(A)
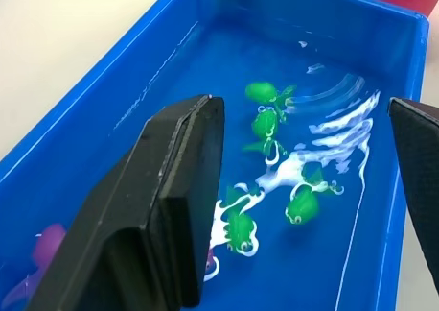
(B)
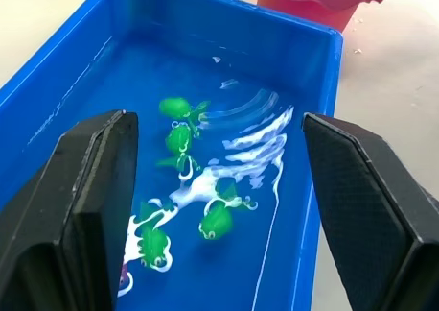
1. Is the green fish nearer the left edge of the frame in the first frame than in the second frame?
No.
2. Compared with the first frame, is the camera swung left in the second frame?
No.
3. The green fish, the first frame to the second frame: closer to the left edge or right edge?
Left edge.
